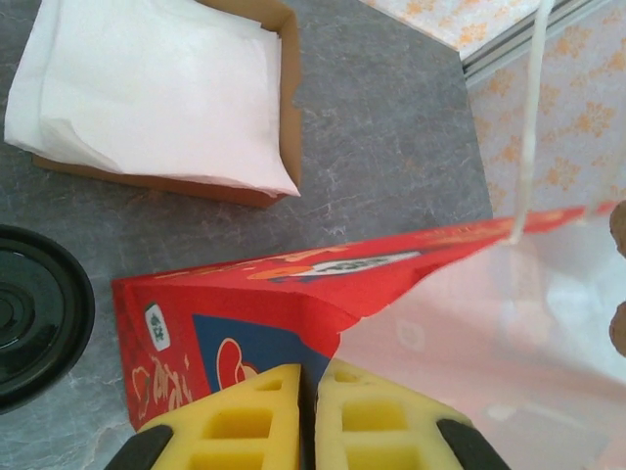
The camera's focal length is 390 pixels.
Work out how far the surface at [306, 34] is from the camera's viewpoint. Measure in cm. 50.3 cm
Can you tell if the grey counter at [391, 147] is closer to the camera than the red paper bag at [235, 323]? no
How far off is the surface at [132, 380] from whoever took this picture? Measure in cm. 26.9 cm
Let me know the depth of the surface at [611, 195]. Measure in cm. 57.9 cm
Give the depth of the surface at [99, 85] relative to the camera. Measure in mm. 285 mm
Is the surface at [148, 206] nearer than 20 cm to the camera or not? no
